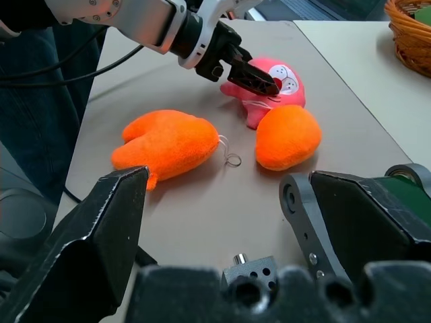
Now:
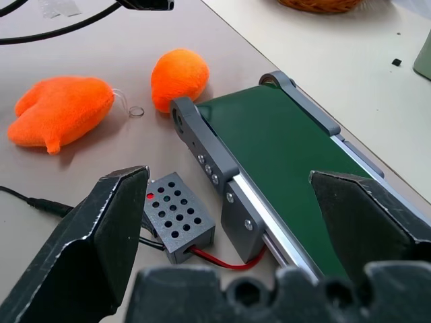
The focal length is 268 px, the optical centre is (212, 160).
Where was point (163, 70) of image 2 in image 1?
[274, 124]
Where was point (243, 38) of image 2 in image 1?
[358, 99]
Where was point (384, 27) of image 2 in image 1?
out of view
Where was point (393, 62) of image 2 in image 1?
out of view
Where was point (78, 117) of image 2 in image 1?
[181, 159]
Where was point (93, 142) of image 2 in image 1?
[186, 183]
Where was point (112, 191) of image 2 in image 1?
on the gripper
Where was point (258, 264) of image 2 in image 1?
out of view
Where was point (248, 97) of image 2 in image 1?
hidden
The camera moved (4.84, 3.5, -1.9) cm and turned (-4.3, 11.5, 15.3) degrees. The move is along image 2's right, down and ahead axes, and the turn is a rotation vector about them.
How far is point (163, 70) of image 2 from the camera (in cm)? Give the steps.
Match in image 1: (274, 124)
Lens distortion: small
With the camera's turn undone = (274, 124) rotated by (4.3, -11.5, -15.3) degrees = (206, 97)
Disparity in x = 206 - 163 = 43 px
Pixels from centre = 206 - 212 = -6 px
Depth = (focal length * move right - pixels from centre * move ahead) / disparity = (268 * 4.84 - (-6) * (-1.9)) / 43 = (1297.12 - 11.4) / 43 = 1285.72 / 43 = 29.9 cm
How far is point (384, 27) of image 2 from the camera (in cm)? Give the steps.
Match in image 1: out of view, so can't triangulate
Depth by eye ≈ 47.5 cm
